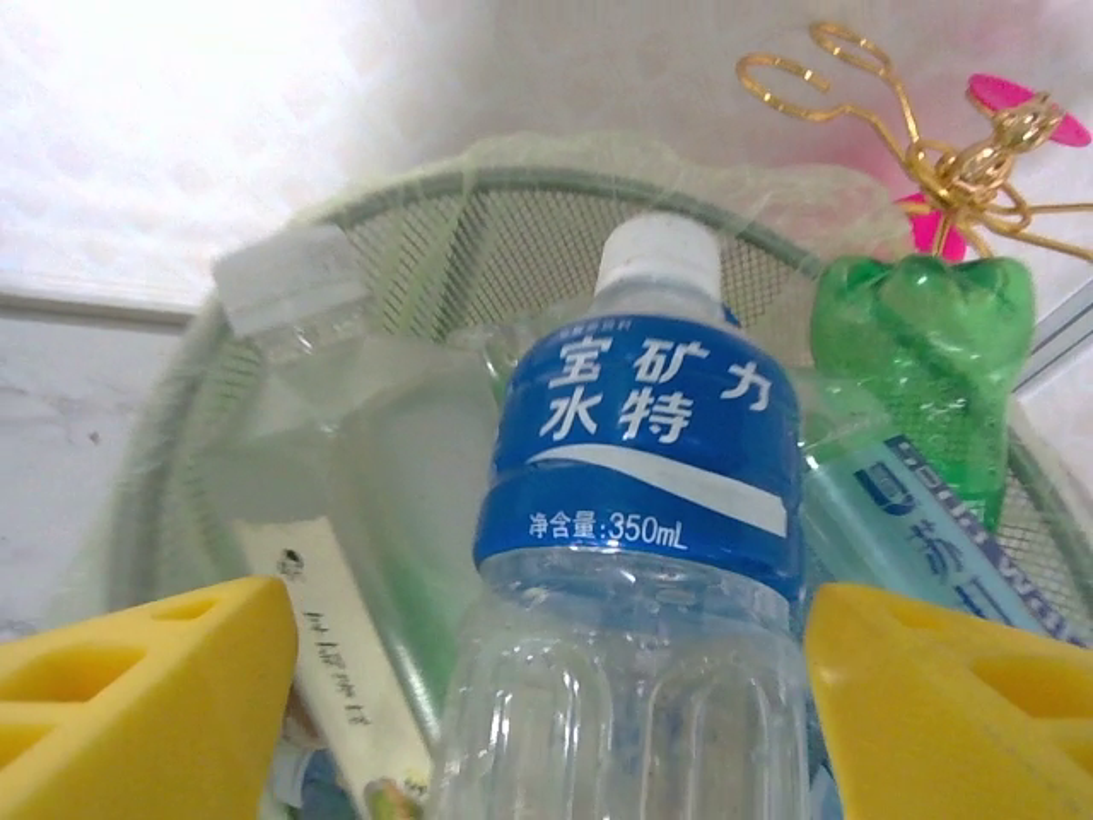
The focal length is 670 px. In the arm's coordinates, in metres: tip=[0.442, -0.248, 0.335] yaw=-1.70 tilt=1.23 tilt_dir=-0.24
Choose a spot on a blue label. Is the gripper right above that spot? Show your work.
Blue label: pixel (641, 463)
Going straight down, the gripper lands at: (528, 642)
Gap right in the picture ≈ 0.014 m
Gap up in the picture ≈ 0.026 m
Picture right, in the arm's axes = (cos(yaw), sin(yaw)) = (cos(-1.70), sin(-1.70)) = (-0.129, -0.992)
Picture up, in the arm's axes = (-sin(yaw), cos(yaw)) = (0.992, -0.129)
Move = gap right * picture right + gap up * picture up = 0.014 * (-0.129, -0.992) + 0.026 * (0.992, -0.129) = (0.024, -0.017) m
New position = tip + move = (0.442, -0.248) + (0.024, -0.017) = (0.466, -0.265) m
Distance to move = sqrt(0.024^2 + (-0.017)^2) = 0.029 m
Lined up (within 0.02 m)? 0.029 >= 0.02, so no
